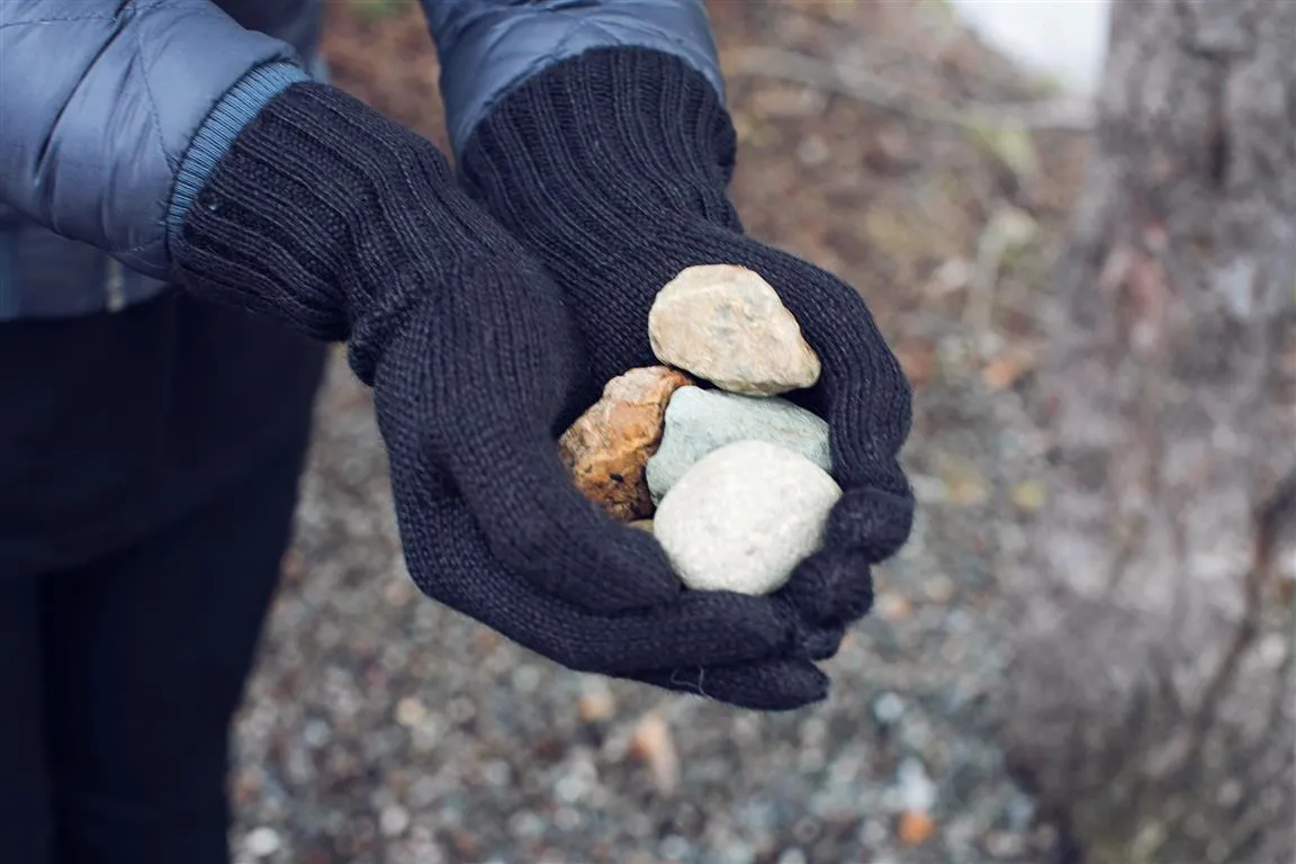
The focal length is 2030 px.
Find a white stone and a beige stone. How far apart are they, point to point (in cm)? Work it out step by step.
White stone: at (744, 516), depth: about 54.4 cm
Beige stone: at (731, 332), depth: about 56.5 cm
Offset across the image: about 5.1 cm
Depth offset = 56.5 - 54.4 = 2.1 cm
Distance = sqrt(offset across the image^2 + depth offset^2) = sqrt(5.1^2 + 2.1^2) = 5.5 cm
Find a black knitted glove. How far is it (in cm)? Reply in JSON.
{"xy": [658, 219], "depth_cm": 58.6}
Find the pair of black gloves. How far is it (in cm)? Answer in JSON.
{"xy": [546, 349], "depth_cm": 54.4}
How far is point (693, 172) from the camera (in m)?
0.60
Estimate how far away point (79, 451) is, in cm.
64.5
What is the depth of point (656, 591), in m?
0.52
